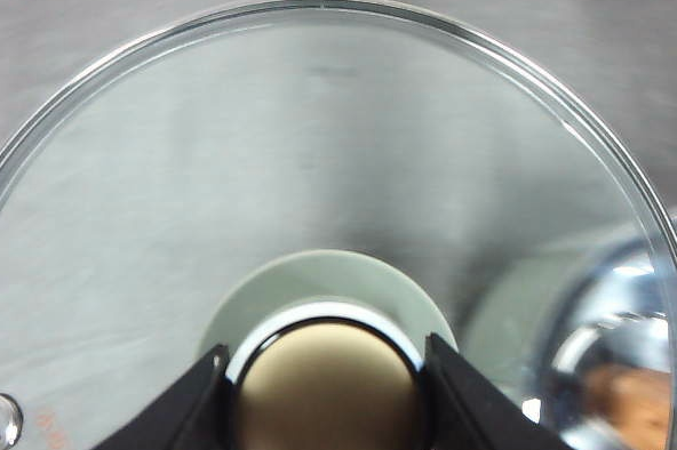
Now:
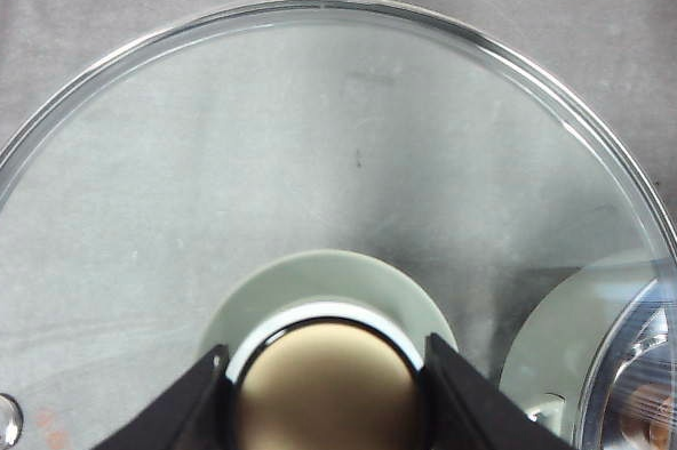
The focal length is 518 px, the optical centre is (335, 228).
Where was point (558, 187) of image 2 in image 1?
[501, 173]
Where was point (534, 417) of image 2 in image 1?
hidden
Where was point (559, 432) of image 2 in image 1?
hidden
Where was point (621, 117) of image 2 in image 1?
hidden
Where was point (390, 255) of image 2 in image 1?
hidden
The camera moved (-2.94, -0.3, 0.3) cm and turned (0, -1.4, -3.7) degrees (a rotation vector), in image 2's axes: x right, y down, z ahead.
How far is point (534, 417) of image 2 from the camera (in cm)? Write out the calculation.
Match in image 1: hidden, so can't triangulate
Depth: about 27.0 cm
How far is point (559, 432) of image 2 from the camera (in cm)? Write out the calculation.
Match in image 1: hidden, so can't triangulate
Depth: about 25.9 cm
